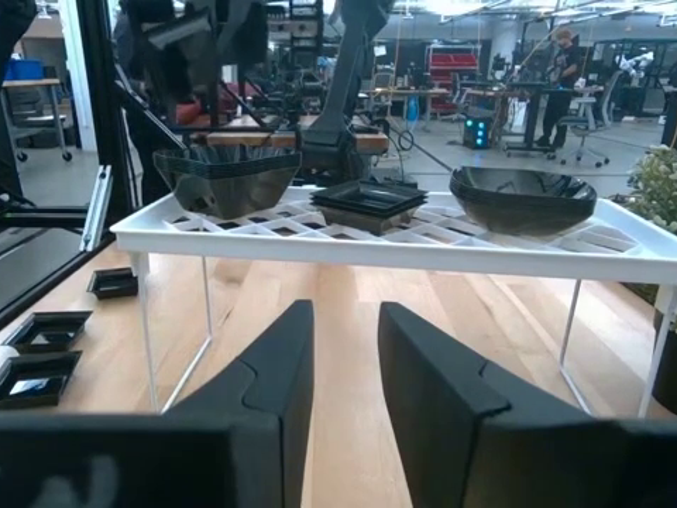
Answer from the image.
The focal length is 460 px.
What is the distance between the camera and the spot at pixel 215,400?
Estimated at 2.4 inches.
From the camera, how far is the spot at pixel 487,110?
It's roughly 161.0 inches from the lens.
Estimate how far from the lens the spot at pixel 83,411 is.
I'd estimate 13.2 inches.
